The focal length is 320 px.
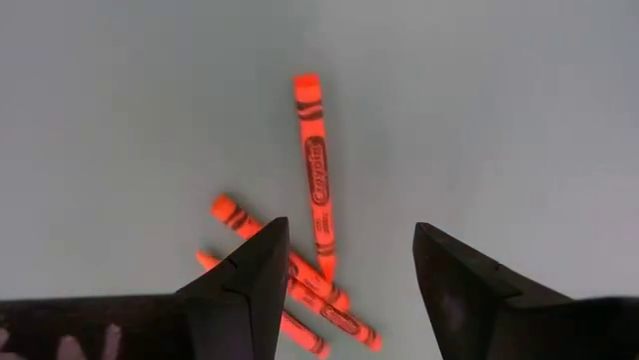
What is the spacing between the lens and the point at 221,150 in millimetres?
114

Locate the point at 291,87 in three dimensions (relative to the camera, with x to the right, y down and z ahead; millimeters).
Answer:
(-10, -31, 107)

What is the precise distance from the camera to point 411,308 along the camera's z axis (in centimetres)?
16.2

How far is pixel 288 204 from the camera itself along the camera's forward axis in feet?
0.42

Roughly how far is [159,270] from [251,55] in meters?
0.10

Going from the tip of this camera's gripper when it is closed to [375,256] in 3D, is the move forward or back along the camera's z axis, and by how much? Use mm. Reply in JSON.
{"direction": "forward", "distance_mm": 35}

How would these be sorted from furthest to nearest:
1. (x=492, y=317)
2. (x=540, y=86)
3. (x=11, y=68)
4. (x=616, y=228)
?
(x=616, y=228) > (x=540, y=86) > (x=11, y=68) > (x=492, y=317)

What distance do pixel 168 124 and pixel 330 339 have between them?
0.13 metres

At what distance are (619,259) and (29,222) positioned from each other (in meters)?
0.27

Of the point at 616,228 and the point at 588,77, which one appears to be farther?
the point at 616,228

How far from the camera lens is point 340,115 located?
11.3cm

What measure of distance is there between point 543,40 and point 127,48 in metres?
0.14

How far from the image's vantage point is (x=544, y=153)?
130 mm

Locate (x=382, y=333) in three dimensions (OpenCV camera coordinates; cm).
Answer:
(3.2, 8.0, 16.8)

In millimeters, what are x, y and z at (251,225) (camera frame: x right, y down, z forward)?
(-28, 17, 128)

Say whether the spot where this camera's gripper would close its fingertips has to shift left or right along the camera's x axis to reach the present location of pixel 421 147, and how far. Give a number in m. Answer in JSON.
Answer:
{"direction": "right", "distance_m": 0.027}

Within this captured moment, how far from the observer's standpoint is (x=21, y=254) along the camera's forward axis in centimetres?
12.4

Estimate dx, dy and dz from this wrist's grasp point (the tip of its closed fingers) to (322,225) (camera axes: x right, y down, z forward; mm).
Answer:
(-10, -1, 20)

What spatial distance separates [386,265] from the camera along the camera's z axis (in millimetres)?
147

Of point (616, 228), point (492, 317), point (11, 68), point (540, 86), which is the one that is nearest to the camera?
point (492, 317)

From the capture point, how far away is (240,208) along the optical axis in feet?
0.41

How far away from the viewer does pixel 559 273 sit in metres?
0.16

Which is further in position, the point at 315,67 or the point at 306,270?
the point at 306,270

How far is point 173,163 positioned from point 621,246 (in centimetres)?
21.1

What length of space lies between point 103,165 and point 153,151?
1.8cm

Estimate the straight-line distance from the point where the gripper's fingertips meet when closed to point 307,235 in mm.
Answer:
31
